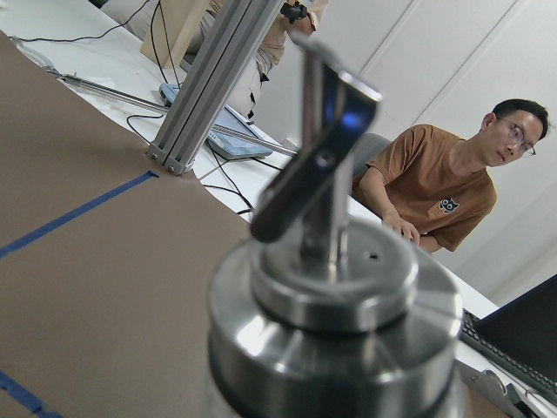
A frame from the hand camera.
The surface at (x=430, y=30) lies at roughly 2.163 m from the camera.
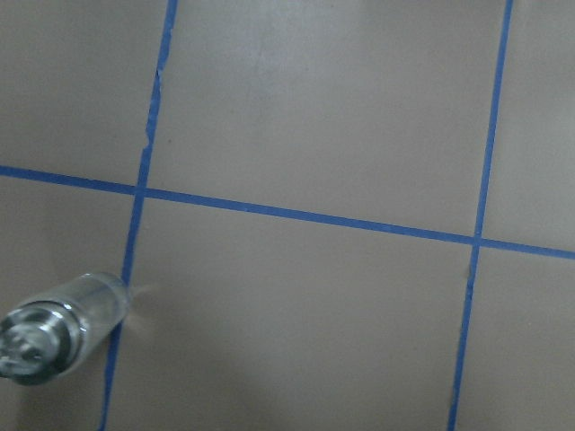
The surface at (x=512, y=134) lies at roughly 0.526 m from the camera.
